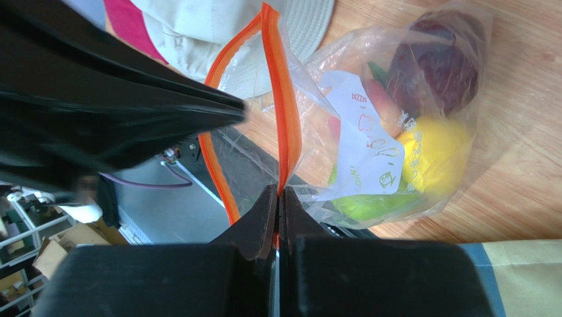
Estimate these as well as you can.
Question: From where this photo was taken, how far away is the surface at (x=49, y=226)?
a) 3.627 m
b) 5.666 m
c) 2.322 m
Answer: a)

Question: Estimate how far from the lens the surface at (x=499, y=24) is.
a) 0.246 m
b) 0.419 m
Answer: a)

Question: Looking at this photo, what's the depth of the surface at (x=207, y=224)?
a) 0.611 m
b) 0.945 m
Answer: a)

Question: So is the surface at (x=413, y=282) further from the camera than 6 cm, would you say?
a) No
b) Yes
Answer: a)

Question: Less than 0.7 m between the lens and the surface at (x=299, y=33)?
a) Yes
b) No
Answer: a)

